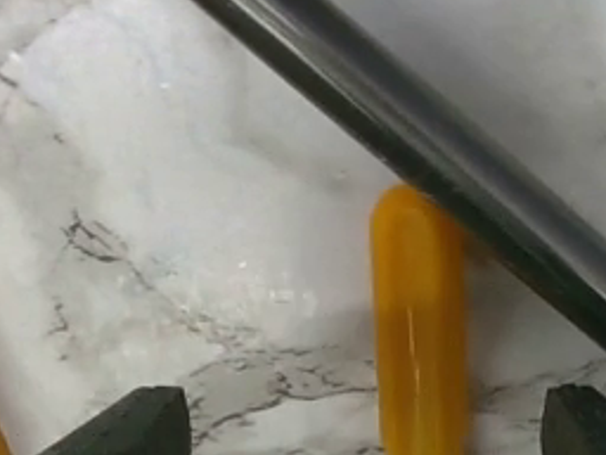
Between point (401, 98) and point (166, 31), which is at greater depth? point (166, 31)
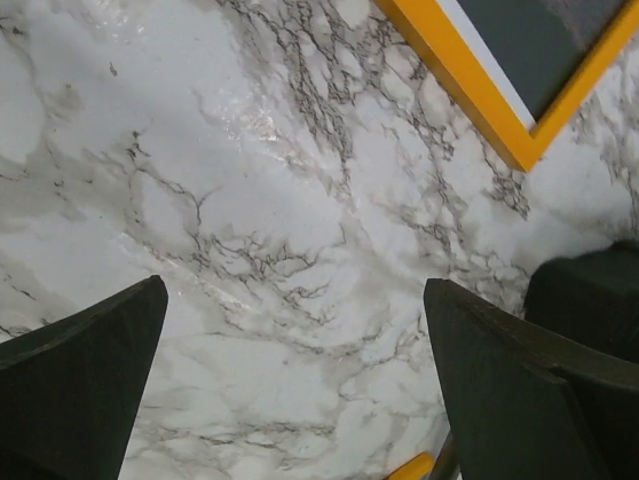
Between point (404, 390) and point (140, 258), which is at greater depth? point (404, 390)
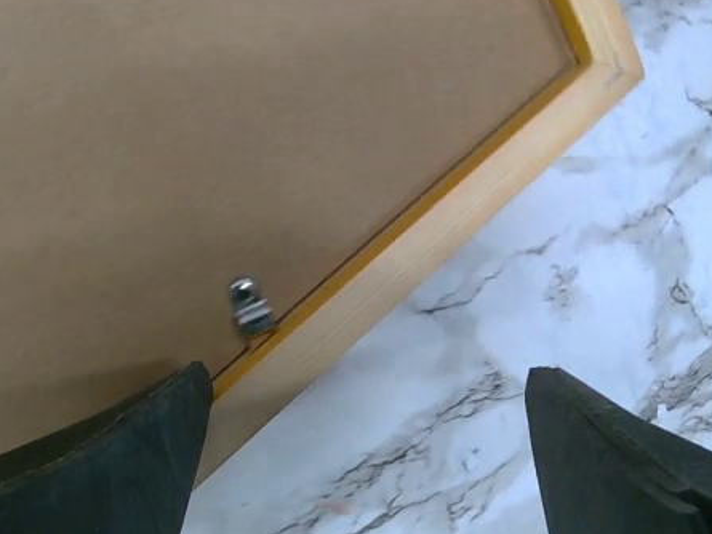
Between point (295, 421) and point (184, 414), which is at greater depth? point (295, 421)
